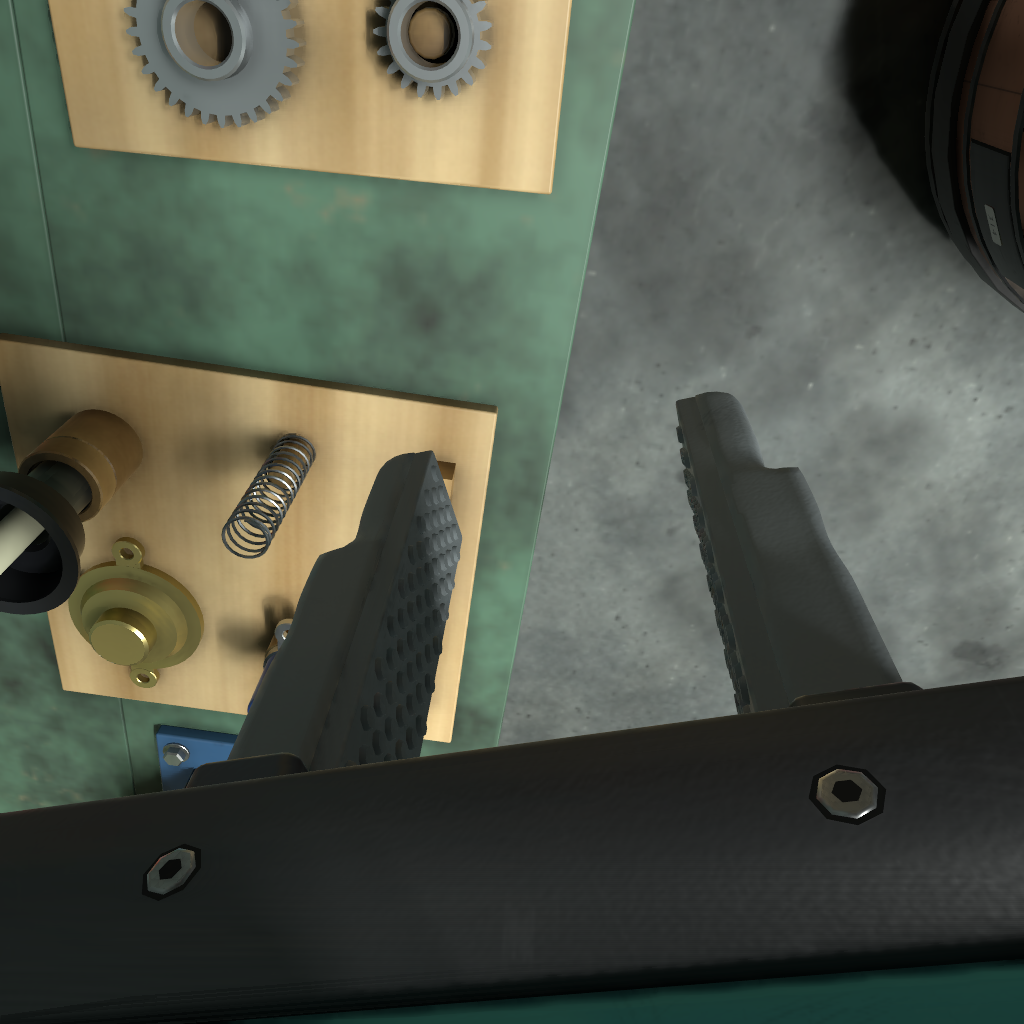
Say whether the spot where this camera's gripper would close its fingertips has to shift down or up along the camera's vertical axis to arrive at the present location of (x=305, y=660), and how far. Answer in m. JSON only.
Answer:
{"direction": "down", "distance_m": 0.026}

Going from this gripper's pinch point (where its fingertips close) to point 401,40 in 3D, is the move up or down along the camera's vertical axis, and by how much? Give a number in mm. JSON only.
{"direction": "up", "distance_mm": 134}

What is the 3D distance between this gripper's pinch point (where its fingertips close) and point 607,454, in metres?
1.18

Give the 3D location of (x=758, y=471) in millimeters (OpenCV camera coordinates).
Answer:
(34, -6, 116)

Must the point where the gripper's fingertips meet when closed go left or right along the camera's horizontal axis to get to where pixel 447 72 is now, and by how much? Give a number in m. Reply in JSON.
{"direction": "left", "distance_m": 0.029}

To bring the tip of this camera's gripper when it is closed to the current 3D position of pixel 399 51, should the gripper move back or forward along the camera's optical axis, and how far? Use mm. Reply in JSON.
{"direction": "forward", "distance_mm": 100}

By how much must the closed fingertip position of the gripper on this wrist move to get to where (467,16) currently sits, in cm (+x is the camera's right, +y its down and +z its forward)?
(-2.2, -13.8, 9.4)

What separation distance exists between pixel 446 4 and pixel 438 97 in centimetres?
2.7

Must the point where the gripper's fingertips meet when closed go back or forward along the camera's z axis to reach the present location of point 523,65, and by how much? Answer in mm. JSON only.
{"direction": "forward", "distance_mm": 115}

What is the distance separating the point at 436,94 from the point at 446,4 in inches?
1.03

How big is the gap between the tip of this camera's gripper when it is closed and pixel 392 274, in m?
0.19

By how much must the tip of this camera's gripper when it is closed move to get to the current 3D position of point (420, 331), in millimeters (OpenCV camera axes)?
(-45, -63, 172)

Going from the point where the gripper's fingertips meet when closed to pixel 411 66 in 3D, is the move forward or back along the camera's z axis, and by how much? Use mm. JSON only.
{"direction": "forward", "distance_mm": 102}

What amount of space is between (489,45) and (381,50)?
3.4cm

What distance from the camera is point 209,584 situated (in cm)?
38.6

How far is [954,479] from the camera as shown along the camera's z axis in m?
1.31

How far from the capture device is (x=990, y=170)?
849 mm

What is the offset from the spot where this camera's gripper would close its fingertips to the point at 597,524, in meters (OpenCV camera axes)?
(0.132, 0.028, 1.233)

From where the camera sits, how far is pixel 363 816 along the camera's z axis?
0.07m

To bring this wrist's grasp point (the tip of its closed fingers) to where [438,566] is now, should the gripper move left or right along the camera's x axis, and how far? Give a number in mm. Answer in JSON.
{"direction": "left", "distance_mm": 21}
